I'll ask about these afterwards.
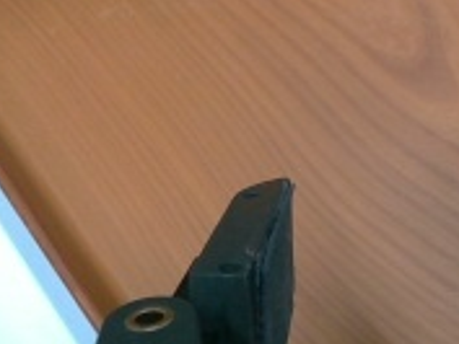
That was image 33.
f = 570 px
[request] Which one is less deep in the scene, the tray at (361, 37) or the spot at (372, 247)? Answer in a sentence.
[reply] The spot at (372, 247) is nearer the lens.
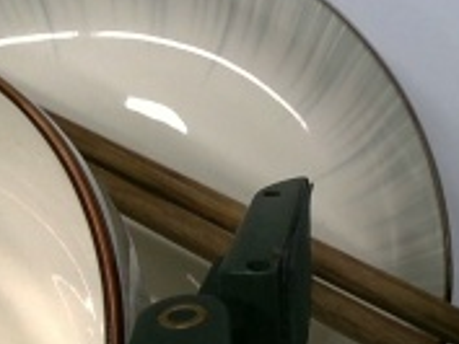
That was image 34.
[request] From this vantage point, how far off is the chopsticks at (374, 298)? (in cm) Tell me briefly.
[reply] Somewhere near 10.8 centimetres.
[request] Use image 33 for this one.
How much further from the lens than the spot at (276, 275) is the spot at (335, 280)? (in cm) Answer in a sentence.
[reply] The spot at (335, 280) is 6.3 centimetres farther back.
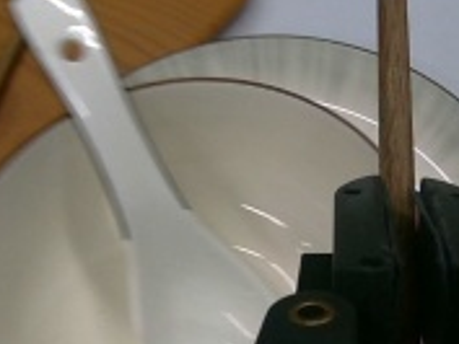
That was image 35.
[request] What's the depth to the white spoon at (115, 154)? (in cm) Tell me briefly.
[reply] Estimated at 15.8 centimetres.
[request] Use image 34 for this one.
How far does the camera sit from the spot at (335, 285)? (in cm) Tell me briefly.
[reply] About 10.5 centimetres from the camera.
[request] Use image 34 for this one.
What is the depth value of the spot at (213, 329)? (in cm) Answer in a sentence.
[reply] The spot at (213, 329) sits about 6.8 centimetres away.
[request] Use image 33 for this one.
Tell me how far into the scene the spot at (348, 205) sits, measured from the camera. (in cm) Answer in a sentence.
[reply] Its depth is about 15.6 centimetres.
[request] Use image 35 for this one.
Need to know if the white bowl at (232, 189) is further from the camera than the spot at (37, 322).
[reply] Yes.
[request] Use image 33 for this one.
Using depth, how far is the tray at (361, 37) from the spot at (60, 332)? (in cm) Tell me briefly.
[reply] Estimated: 12.4 centimetres.
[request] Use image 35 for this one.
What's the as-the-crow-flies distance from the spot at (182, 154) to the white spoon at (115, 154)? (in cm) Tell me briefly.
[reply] 2.6 centimetres
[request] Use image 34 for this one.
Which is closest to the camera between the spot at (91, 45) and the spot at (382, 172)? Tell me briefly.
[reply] The spot at (382, 172), it seems.
